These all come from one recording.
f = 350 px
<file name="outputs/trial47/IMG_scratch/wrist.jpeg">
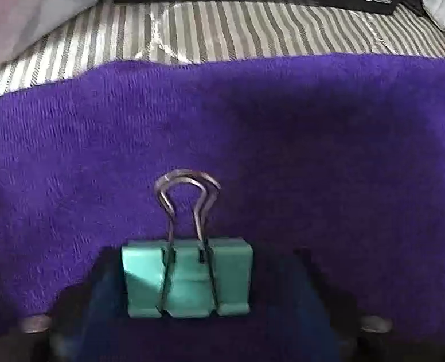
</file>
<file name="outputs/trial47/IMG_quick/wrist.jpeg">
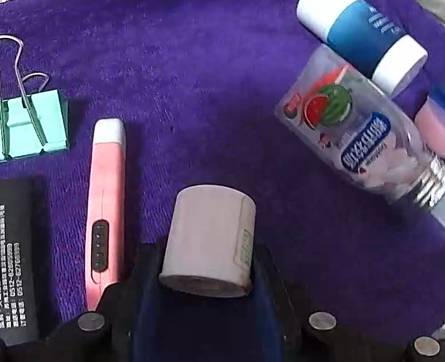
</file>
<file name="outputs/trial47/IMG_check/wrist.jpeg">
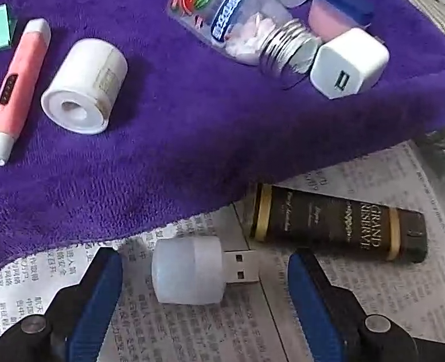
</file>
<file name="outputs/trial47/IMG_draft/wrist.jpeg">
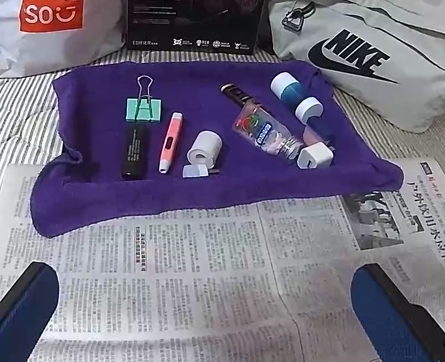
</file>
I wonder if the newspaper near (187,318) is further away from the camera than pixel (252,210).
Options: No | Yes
No
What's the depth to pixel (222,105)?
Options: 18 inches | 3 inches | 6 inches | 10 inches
18 inches
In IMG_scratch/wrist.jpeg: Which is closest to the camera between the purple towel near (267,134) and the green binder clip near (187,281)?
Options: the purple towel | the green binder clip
the green binder clip
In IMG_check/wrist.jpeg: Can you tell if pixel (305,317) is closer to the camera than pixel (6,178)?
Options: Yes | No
Yes
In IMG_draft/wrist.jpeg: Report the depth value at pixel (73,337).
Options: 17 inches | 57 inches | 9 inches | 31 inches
9 inches
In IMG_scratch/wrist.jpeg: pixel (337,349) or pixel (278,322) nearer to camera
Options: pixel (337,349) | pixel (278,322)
pixel (337,349)
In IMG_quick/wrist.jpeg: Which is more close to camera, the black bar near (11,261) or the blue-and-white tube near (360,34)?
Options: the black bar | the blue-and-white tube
the black bar
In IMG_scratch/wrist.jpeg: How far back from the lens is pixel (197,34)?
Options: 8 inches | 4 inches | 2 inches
8 inches
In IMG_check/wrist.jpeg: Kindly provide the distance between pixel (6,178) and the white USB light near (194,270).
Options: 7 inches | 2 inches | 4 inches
4 inches
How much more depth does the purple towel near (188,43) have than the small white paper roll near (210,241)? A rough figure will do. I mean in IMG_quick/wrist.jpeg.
3 inches
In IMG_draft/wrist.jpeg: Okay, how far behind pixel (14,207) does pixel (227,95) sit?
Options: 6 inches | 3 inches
6 inches
